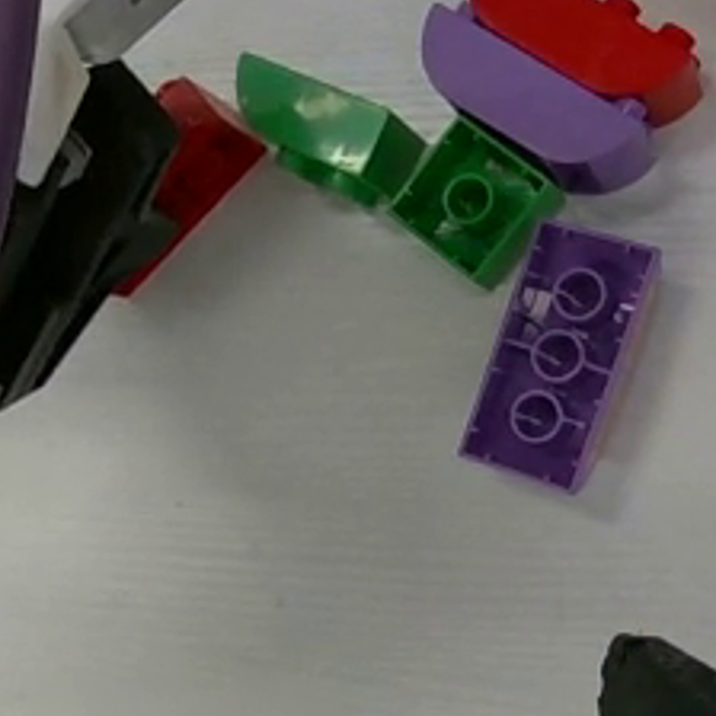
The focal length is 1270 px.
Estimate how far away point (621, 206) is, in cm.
32.9
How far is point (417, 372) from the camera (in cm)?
35.0
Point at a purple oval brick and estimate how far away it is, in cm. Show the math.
Location: (589, 139)
Edge pixels: (422, 52), (646, 170)
Size in pixels = sqrt((646 - 422)^2 + (170 - 52)^2) = 253 px
Physical size: about 6.4 cm
Depth = focal length * physical size / size in pixels = 1270 * 6.4 / 253 = 32.1 cm
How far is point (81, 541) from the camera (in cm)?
39.2
